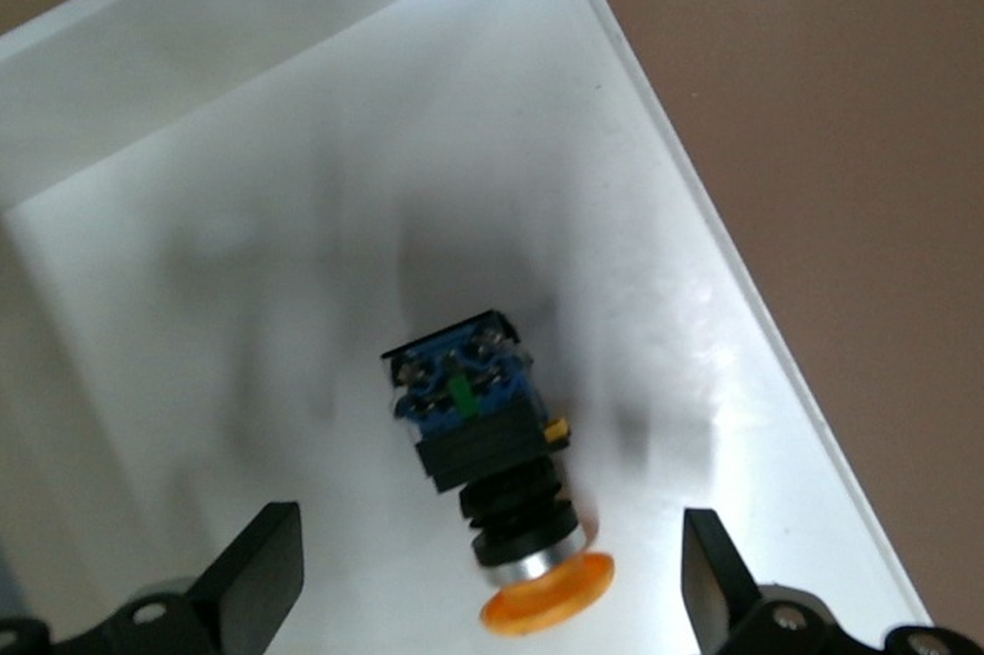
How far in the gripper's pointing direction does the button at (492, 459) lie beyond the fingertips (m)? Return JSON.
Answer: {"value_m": 0.007}
